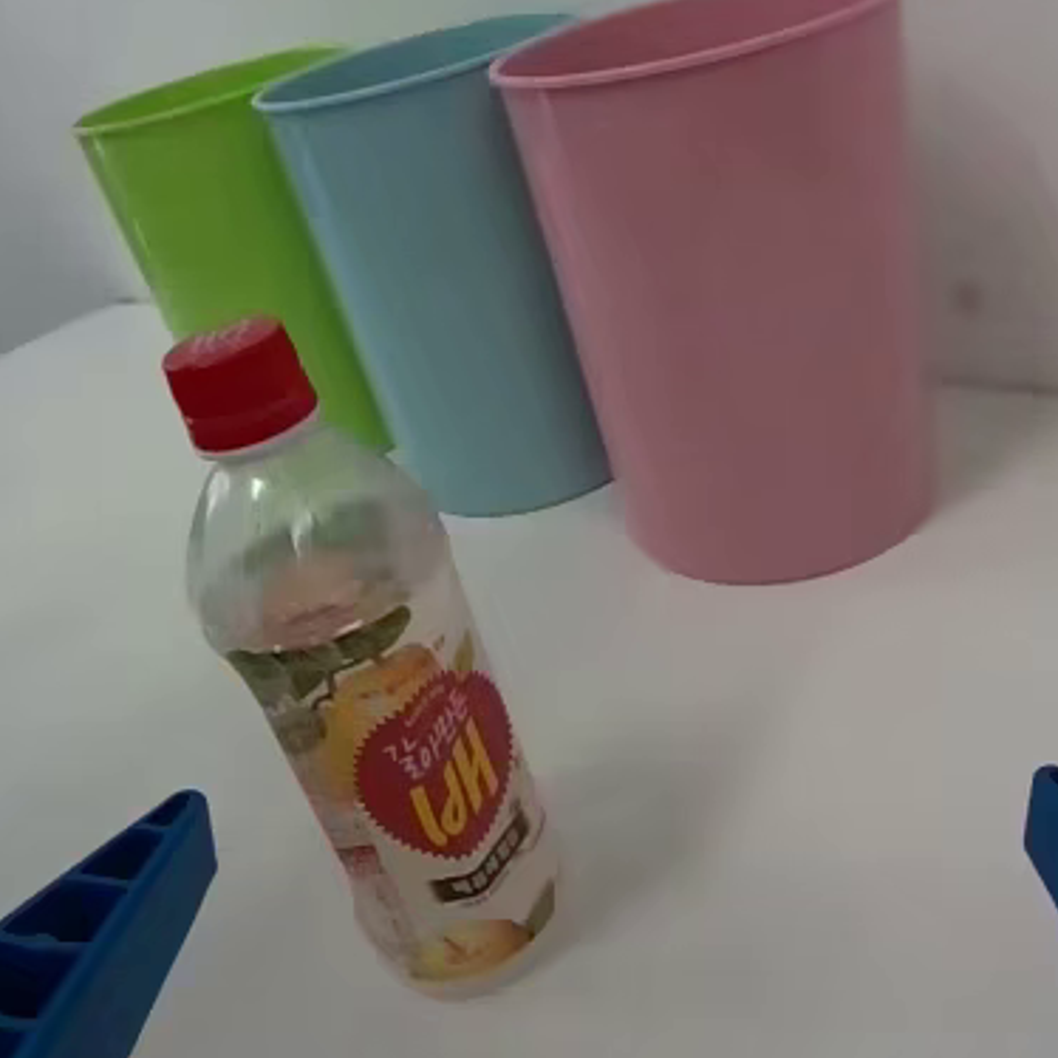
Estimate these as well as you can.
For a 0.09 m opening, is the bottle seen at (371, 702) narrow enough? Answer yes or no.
yes
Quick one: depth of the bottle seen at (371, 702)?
About 0.283 m.
